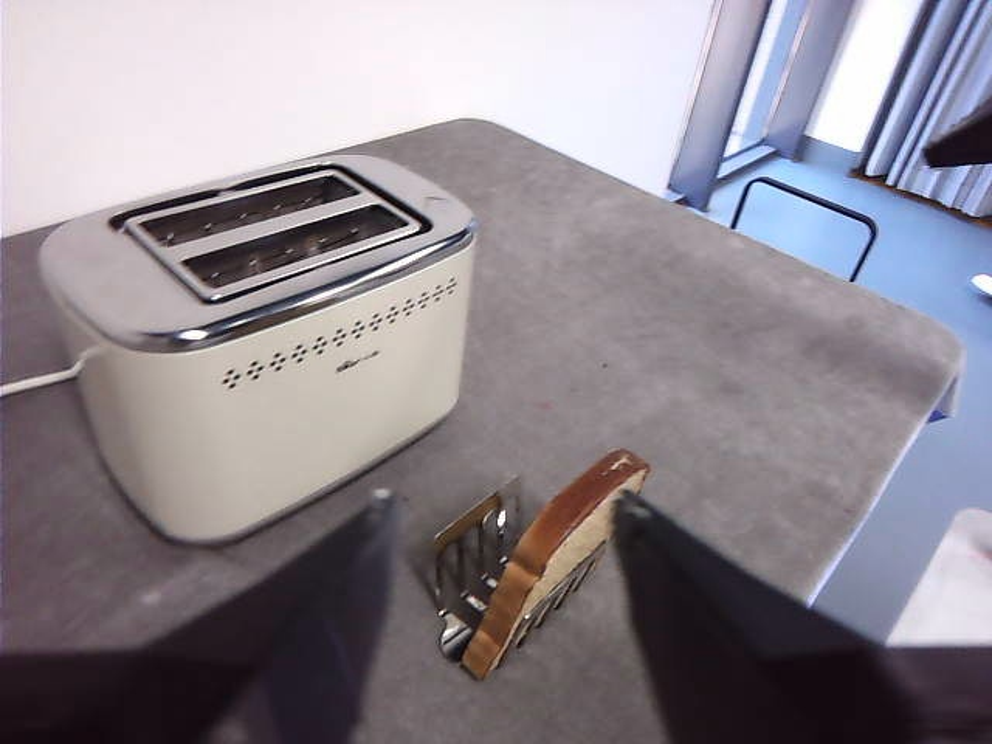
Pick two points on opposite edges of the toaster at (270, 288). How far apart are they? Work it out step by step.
True span ≈ 21.9 cm
Opposite edges: (235, 178), (334, 485)
Span in the image = √((334 - 235)² + (485 - 178)²) = 323 px
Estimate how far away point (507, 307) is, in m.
0.726
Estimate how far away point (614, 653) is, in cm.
44.2
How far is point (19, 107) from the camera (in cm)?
66.6
